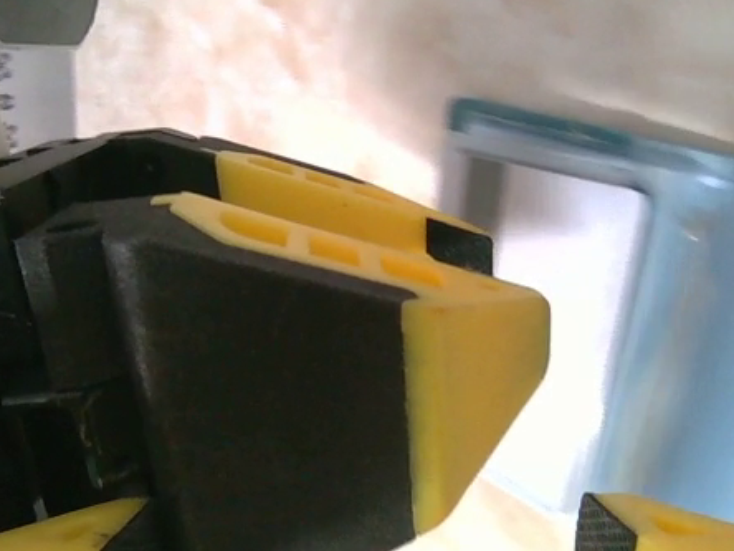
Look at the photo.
Measured in 3D, the distance from the spot at [147, 457] to the spot at [42, 336] is two centimetres.
Comparing the spot at [584, 406] with the spot at [233, 402], the nearer to the camera is the spot at [233, 402].
Comparing the spot at [343, 414] and the spot at [607, 272], the more distant object is the spot at [607, 272].
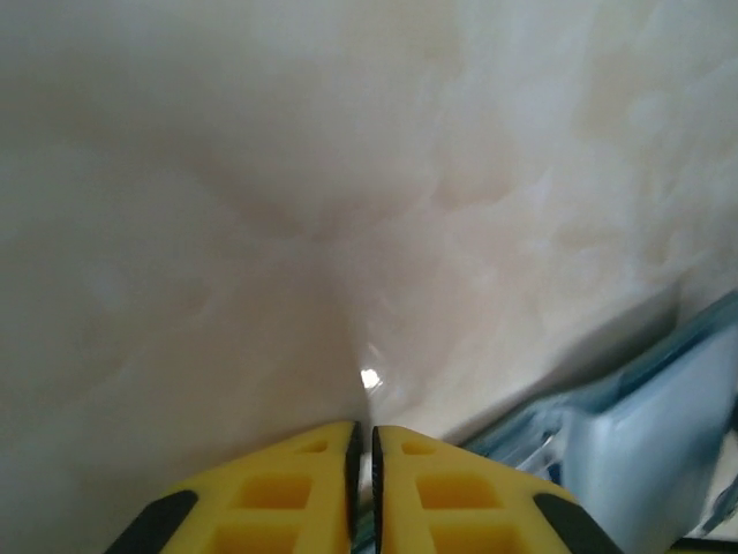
Measured in 3D, the distance from the spot at [219, 320] to the spot at [631, 442] is twelve centimetres.
Comparing the spot at [520, 449] with the spot at [107, 522], the nearer to the camera is the spot at [107, 522].
Comparing the spot at [373, 151] and the spot at [631, 442], the more distant object is the spot at [631, 442].
